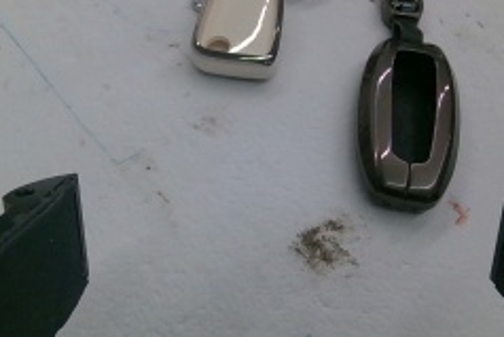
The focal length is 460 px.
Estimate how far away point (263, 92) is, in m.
0.207
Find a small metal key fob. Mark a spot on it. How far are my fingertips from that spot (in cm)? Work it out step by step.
Where the fingertips would meet: at (285, 197), depth ~ 11.2 cm
Small metal key fob: at (407, 130), depth ~ 18.2 cm
Ahead = object depth - fingertip depth = 18.2 - 11.2 = 7.0 cm
Right of the fingertips ~ 5.5 cm
Down from the fingertips ~ -2.3 cm
Distance = sqrt(ahead**2 + right**2 + down**2) = sqrt(7.0**2 + 5.5**2 + (-2.3)**2) = 9.2 cm
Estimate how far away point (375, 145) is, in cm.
17.6
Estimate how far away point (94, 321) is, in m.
0.143
